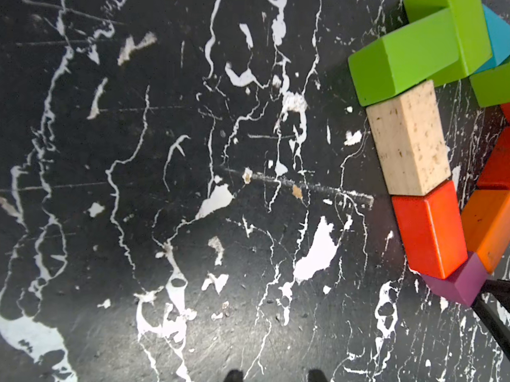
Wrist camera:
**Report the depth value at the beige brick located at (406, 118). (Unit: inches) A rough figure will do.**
Approximately 6 in.

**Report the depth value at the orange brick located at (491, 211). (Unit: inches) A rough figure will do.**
Approximately 9 in.

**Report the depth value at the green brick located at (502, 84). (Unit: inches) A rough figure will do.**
Approximately 8 in.

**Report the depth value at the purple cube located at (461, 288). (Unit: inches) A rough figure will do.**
Approximately 8 in.

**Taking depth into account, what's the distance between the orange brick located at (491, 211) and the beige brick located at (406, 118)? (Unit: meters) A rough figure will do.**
Straight line: 0.12 m.

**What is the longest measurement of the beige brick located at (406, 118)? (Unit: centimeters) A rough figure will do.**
About 6 cm, I think.

